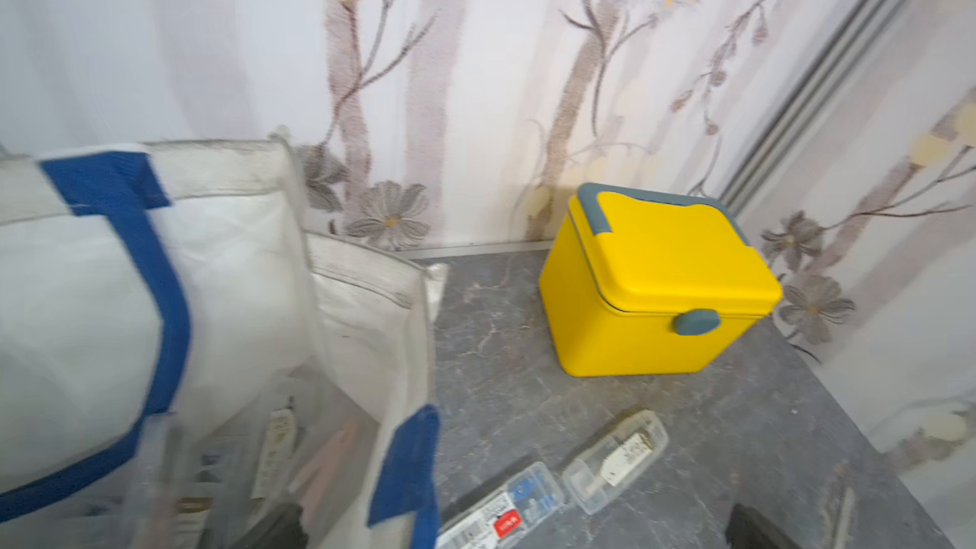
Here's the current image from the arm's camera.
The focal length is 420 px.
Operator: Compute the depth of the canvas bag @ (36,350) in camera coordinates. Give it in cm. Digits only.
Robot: 22.6
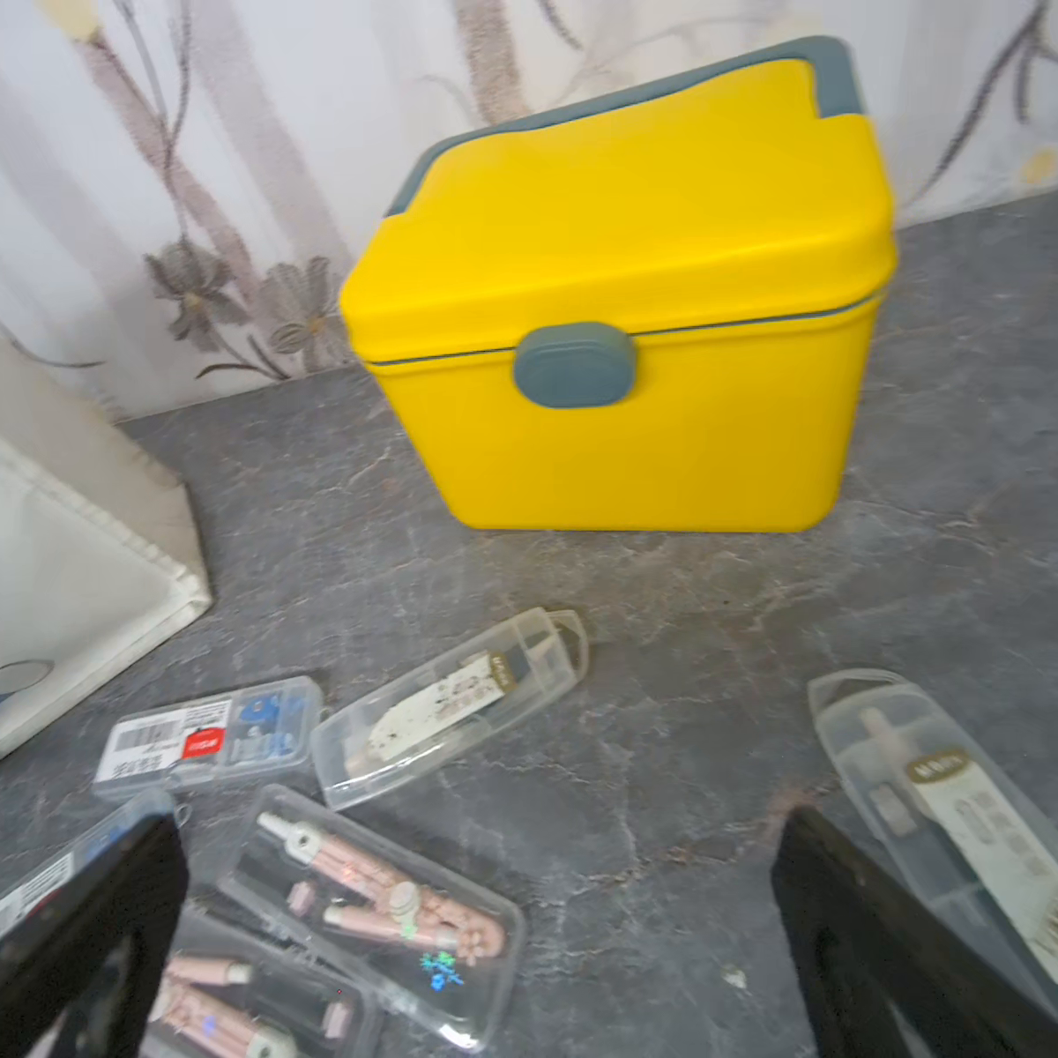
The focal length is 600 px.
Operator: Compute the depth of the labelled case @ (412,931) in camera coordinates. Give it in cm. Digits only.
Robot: 23.3
